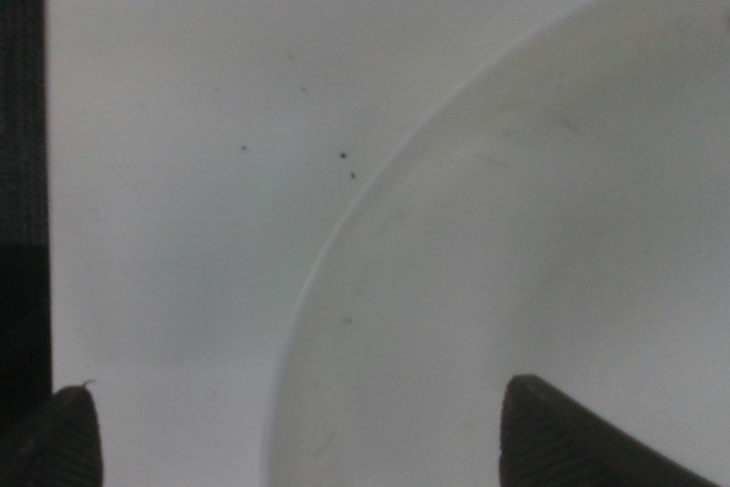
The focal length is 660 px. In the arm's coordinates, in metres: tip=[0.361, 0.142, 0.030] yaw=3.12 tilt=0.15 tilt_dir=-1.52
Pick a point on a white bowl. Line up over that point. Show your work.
White bowl: pixel (534, 253)
Spot straight below the gripper: (302, 385)
Error right in the picture ≈ 0.047 m
Error up in the picture ≈ 0.025 m
Picture right, in the arm's axes = (cos(yaw), sin(yaw)) = (cos(3.12), sin(3.12)) = (-1.000, 0.022)
Picture up, in the arm's axes = (-sin(yaw), cos(yaw)) = (-0.022, -1.000)
Move = error right × picture right + error up × picture up = 0.047 × (-1.000, 0.022) + 0.025 × (-0.022, -1.000) = (-0.048, -0.024) m
Target = tip + move = (0.361, 0.142) + (-0.048, -0.024) = (0.313, 0.118) m
Length of the move = √((-0.048)² + (-0.024)²) = 0.054 m
Lined up before moving (within 0.02 m)? 0.054 ≥ 0.02, so no
